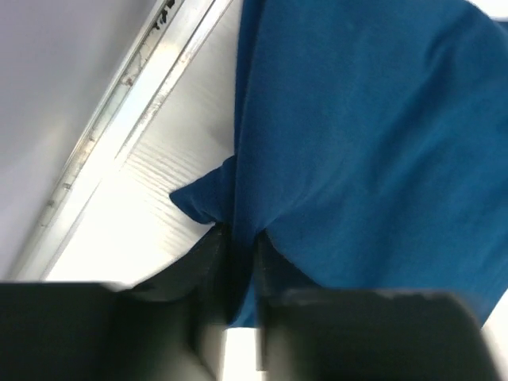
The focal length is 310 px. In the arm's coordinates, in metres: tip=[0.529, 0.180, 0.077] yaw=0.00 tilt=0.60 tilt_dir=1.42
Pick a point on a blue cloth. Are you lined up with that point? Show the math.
Blue cloth: at (369, 162)
Going straight down, the gripper lands at: (241, 229)
Gap right in the image ≈ 0.075 m
Gap up in the image ≈ 0.026 m
Image right, in the arm's axes = (cos(yaw), sin(yaw)) = (cos(0.00), sin(0.00)) = (1.000, 0.000)
Image up, in the arm's axes = (-sin(yaw), cos(yaw)) = (0.000, 1.000)
Move = gap right × image right + gap up × image up = 0.075 × (1.000, 0.000) + 0.026 × (0.000, 1.000) = (0.075, 0.026) m
Target = tip + move = (0.529, 0.180) + (0.075, 0.026) = (0.604, 0.206) m
Length of the move = √(0.075² + 0.026²) = 0.079 m
Lined up (within 0.02 m)? 0.079 ≥ 0.02, so no
